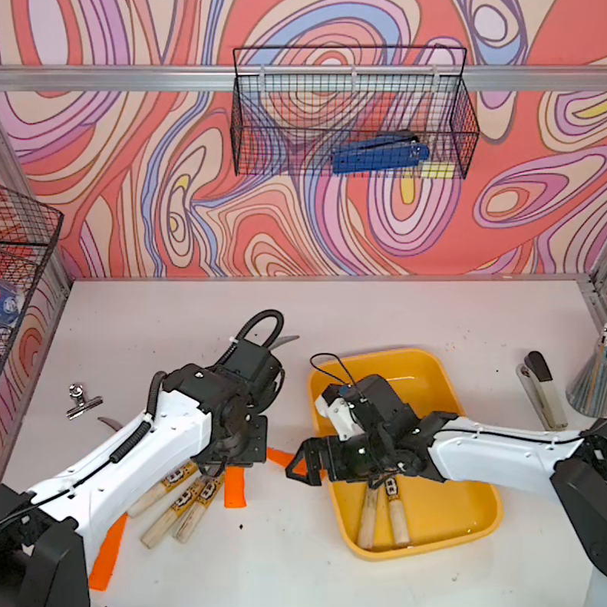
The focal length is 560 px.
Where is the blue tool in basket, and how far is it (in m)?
(407, 149), 0.881 m
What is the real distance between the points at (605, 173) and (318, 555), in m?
0.88
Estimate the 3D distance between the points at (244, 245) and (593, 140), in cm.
69.8
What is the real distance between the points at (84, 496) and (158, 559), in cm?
46.1
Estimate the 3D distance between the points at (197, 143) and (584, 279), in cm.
88.8
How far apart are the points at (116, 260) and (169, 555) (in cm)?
65.5
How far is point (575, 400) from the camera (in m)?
1.02
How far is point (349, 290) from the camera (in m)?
1.26
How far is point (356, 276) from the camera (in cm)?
126.6
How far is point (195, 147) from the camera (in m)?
1.03
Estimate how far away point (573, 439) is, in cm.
52.8
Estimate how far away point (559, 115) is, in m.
0.99
